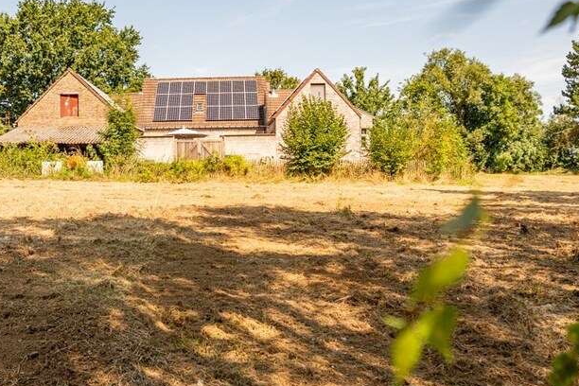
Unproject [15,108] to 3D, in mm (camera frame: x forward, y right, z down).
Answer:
(39152, -22996, -7104)

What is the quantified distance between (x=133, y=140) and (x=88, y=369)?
20509 mm

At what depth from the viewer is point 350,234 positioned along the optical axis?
7835 mm

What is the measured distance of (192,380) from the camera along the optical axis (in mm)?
3220

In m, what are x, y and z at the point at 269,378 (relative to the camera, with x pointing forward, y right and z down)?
(3.36, -0.16, 1.21)

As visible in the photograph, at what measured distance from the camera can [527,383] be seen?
3.48 meters

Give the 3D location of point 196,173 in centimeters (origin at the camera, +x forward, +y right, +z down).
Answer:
(1975, -382, -78)

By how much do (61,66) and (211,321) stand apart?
40.6 m

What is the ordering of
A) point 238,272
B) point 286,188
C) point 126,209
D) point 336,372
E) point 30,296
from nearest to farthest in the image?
point 336,372 → point 30,296 → point 238,272 → point 126,209 → point 286,188

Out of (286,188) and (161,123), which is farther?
(161,123)

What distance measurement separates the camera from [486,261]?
20.5 ft

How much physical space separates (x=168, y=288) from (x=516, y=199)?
10.8 metres

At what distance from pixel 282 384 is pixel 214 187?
12.8m

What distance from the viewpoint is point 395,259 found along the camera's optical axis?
6330mm

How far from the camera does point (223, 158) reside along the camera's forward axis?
21.6m

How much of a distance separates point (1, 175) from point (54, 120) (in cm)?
820

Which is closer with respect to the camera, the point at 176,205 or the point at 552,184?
the point at 176,205

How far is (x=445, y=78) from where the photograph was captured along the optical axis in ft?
125

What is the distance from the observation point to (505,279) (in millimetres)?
5569

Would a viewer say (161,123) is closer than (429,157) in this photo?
No

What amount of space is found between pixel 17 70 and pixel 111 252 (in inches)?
1522

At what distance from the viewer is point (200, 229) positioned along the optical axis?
26.7 ft

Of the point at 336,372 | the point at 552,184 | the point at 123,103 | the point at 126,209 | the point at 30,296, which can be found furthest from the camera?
the point at 123,103
